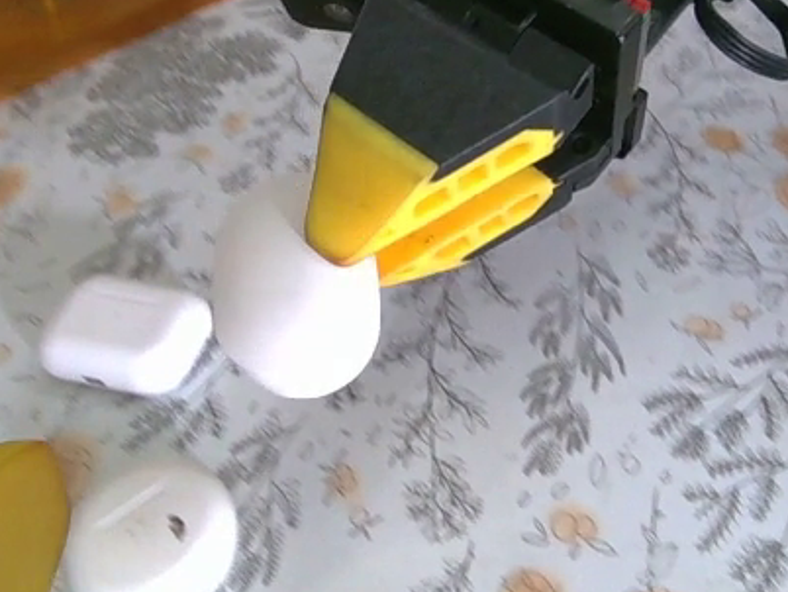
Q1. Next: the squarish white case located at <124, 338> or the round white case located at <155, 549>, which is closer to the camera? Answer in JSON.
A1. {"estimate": "round white case"}

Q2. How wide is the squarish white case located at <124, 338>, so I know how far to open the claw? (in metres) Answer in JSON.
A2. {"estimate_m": 0.056}

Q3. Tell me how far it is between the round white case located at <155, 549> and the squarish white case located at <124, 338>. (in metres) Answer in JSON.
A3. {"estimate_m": 0.083}

